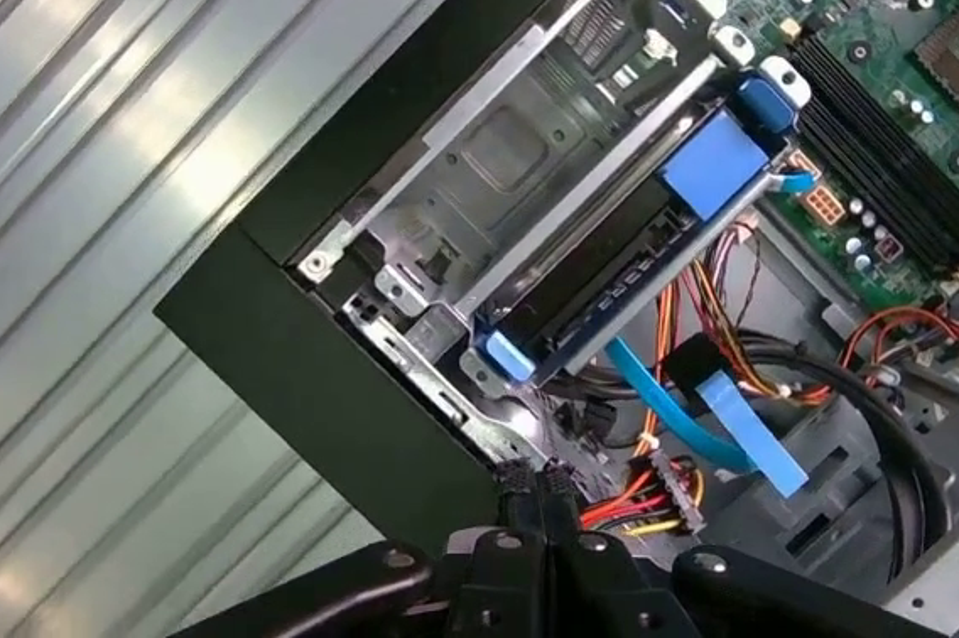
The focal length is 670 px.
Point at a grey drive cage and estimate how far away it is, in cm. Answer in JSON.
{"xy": [510, 157], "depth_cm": 34.7}
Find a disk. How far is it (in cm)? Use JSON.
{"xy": [612, 269], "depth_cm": 20.1}
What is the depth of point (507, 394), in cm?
20.2
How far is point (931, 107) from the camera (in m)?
0.324
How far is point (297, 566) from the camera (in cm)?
37.0
